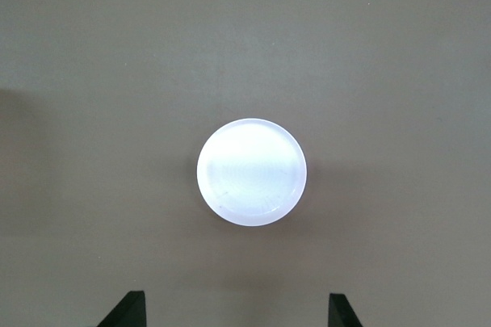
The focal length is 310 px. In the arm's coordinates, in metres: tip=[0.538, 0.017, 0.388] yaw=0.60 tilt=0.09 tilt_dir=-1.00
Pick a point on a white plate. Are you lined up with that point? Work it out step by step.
White plate: pixel (252, 172)
Going straight down, the gripper lands at: (252, 175)
Offset right in the picture ≈ 0.000 m
Offset up in the picture ≈ 0.006 m
Picture right, in the arm's axes = (cos(yaw), sin(yaw)) = (cos(0.60), sin(0.60)) = (0.825, 0.565)
Picture up, in the arm's axes = (-sin(yaw), cos(yaw)) = (-0.565, 0.825)
Move = offset right · picture right + offset up · picture up = 0.000 · (0.825, 0.565) + 0.006 · (-0.565, 0.825) = (-0.003, 0.005) m
Goal = tip + move = (0.538, 0.017) + (-0.003, 0.005) = (0.535, 0.022) m
Distance to move = √((-0.003)² + 0.005²) = 0.006 m
Lined up (within 0.02 m)? 0.006 < 0.02, so yes
